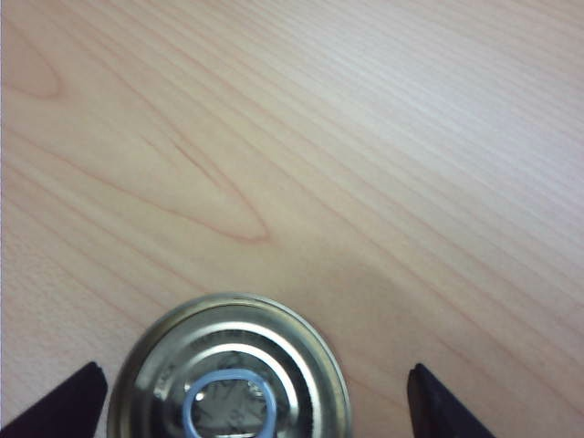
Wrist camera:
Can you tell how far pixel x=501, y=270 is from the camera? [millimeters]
Pixel x=501, y=270 sits about 128 millimeters away.
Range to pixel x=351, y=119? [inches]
It's roughly 5.8 inches from the lens.
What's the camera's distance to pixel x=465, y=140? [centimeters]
14.0 centimeters from the camera.
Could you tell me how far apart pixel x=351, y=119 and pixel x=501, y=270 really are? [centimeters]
Best guess: 7.0 centimeters.
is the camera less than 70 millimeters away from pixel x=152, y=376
no
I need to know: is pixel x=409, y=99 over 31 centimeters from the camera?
no
